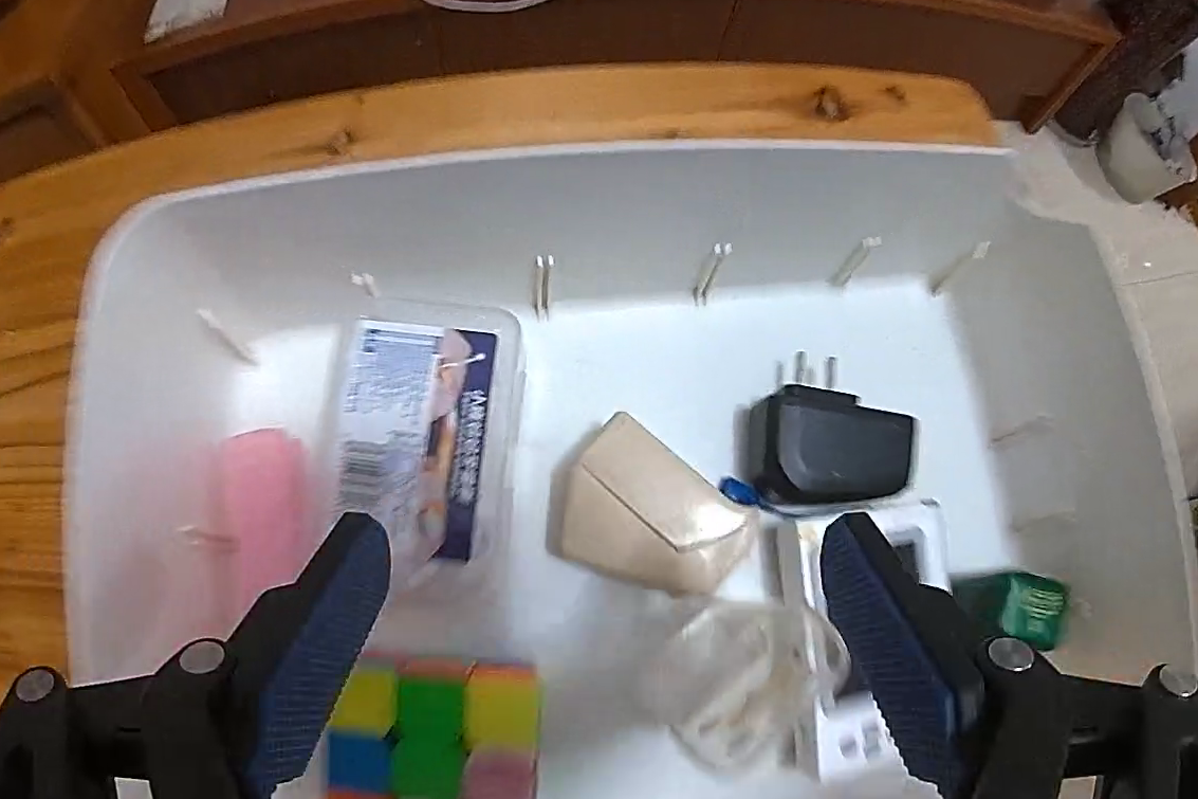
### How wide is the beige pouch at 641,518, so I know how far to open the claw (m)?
Best guess: 0.055 m.

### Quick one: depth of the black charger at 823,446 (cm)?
It's roughly 20.1 cm from the lens.

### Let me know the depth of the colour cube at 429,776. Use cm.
About 12.9 cm.

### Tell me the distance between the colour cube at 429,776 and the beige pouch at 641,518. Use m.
They're about 0.095 m apart.

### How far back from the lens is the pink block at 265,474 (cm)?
Approximately 18.2 cm.

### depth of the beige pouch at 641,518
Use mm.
The depth is 186 mm.

